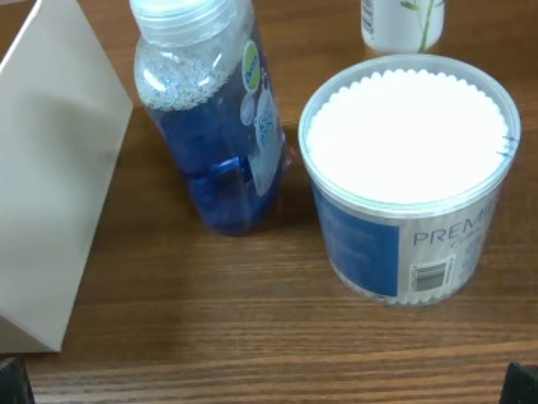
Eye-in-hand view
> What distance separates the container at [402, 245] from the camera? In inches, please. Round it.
7 inches
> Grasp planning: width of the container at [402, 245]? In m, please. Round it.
0.08 meters
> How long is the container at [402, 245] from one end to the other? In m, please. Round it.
0.11 meters
